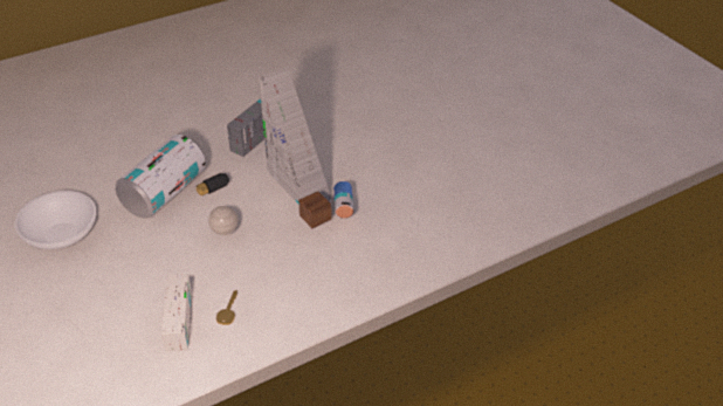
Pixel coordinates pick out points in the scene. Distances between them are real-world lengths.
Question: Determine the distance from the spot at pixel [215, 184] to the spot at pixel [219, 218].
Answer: 9 cm

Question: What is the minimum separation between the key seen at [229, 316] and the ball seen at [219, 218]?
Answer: 9 cm

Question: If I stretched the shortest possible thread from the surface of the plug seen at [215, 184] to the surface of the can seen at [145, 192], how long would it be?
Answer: 1 cm

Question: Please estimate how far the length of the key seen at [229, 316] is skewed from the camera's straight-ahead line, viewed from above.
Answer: 11 degrees

